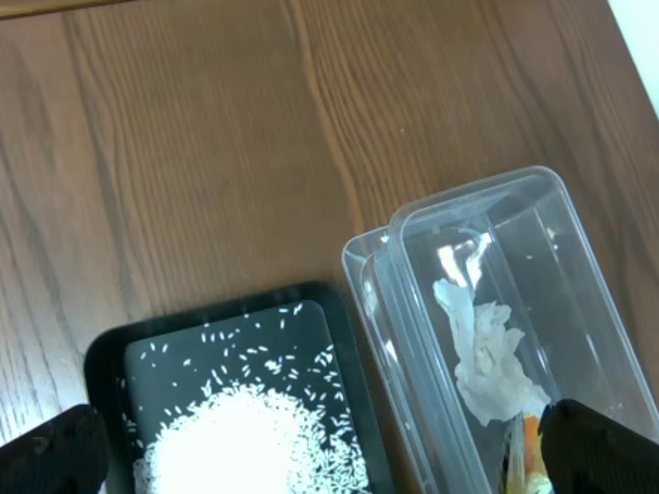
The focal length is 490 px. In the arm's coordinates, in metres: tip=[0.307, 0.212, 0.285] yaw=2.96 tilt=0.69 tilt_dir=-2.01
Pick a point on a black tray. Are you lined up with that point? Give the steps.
Black tray: at (124, 376)
Where the gripper would land if lowered vertically: (241, 375)
Error right in the image ~ -0.087 m
Error up in the image ~ -0.002 m
Image right, in the arm's axes = (cos(yaw), sin(yaw)) = (cos(2.96), sin(2.96)) = (-0.984, 0.181)
Image up, in the arm's axes = (-sin(yaw), cos(yaw)) = (-0.181, -0.984)
Move = error right * image right + error up * image up = -0.087 * (-0.984, 0.181) + (-0.002) * (-0.181, -0.984) = (0.086, -0.014) m
New position = tip + move = (0.307, 0.212) + (0.086, -0.014) = (0.393, 0.198) m
Length of the move = sqrt(0.086**2 + (-0.014)**2) = 0.087 m
Lined up (within 0.02 m)? 0.087 >= 0.02, so no
